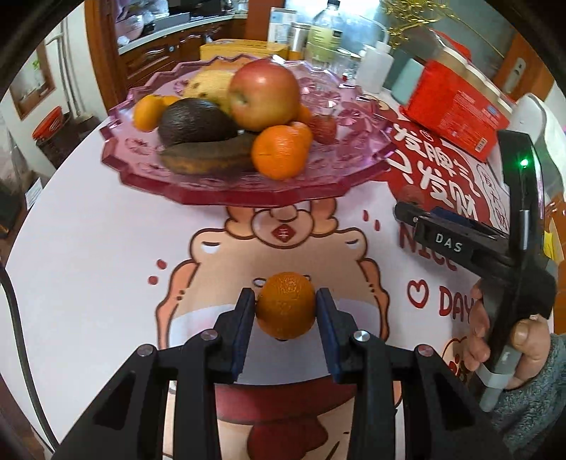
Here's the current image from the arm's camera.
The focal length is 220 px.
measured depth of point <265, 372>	12.9 centimeters
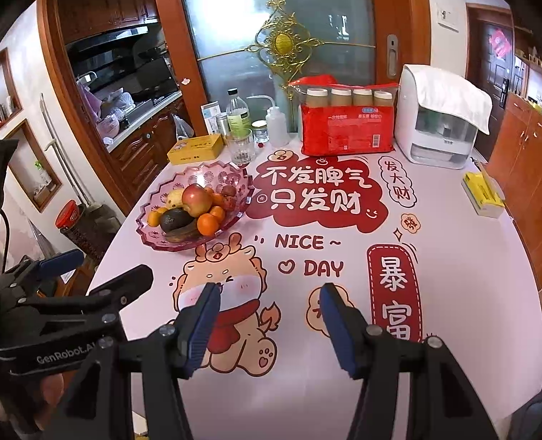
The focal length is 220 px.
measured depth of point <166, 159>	169.0 centimeters
